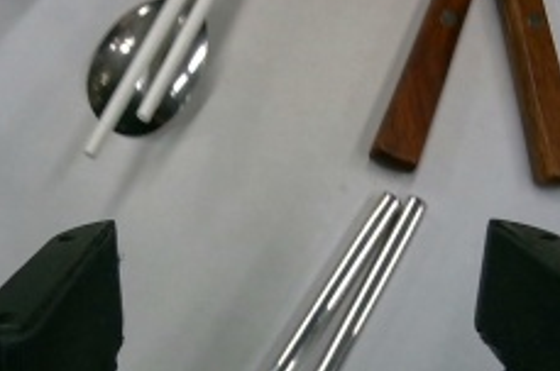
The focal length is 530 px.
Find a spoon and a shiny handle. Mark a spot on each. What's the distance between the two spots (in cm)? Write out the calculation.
Spoon: at (121, 42), depth ≈ 18.7 cm
Shiny handle: at (397, 147), depth ≈ 17.7 cm
Difference across the image ≈ 10.2 cm
Depth difference = 18.7 − 17.7 = 1.0 cm
Total distance = √(difference across the image² + depth difference²) = √(10.2² + 1.0²) = 10.2 cm
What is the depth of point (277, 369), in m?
0.163
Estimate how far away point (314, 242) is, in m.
0.176
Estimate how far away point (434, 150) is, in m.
0.189
